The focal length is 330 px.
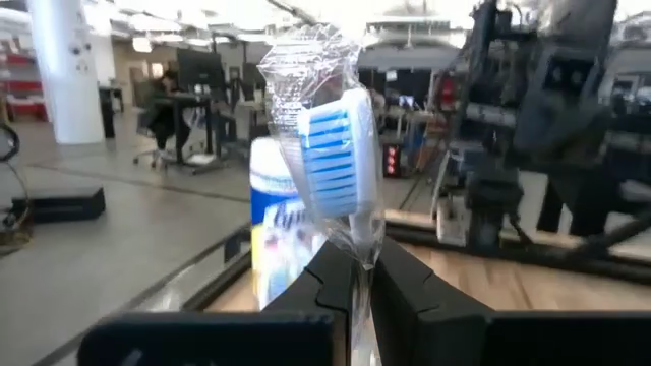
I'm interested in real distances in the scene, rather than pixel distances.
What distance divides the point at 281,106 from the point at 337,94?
0.049ft

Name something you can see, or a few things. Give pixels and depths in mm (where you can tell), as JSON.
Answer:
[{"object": "canister", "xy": [272, 229]}, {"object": "wrapped blue-bristled toothbrush", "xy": [334, 167], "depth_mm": 85}]

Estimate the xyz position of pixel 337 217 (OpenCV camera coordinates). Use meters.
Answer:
(0.002, 0.008, 0.087)

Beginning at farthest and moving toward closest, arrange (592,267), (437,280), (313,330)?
(592,267) > (437,280) > (313,330)

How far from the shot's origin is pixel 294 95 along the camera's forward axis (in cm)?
8.5

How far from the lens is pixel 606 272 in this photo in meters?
0.502

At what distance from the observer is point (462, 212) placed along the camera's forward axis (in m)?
0.578

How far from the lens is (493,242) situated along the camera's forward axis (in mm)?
554

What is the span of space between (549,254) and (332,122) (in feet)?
1.909

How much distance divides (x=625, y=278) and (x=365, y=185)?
619mm

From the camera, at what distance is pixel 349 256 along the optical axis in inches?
3.33

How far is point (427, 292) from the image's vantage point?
6.5 centimetres

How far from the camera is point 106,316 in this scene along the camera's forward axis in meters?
1.469

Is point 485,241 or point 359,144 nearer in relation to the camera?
point 359,144

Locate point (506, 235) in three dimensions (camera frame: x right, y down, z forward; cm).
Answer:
(30.1, 8.4, 55.5)

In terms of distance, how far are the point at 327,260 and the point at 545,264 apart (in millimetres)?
579

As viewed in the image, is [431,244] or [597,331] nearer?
[597,331]

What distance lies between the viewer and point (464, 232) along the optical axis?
57.3cm
